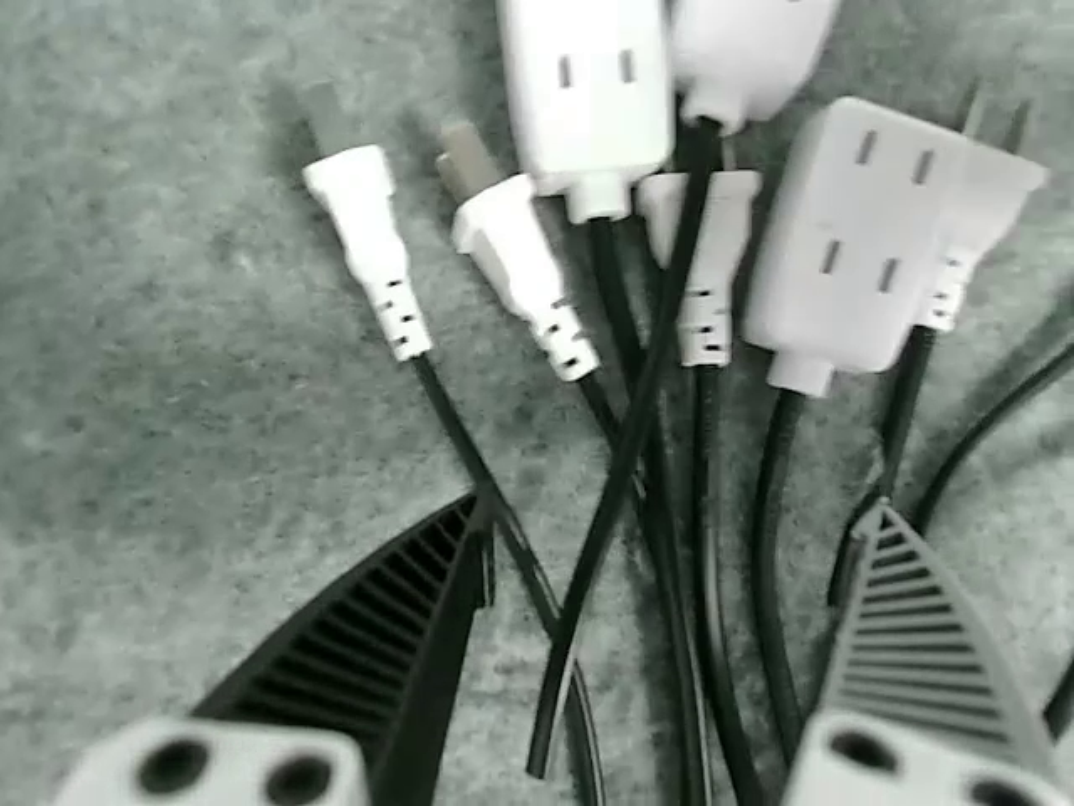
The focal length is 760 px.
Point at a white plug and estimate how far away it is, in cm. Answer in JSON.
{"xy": [583, 62], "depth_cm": 13.9}
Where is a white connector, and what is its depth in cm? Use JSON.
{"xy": [744, 54], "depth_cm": 14.4}
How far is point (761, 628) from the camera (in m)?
0.156
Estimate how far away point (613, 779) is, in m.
0.155
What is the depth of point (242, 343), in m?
0.151
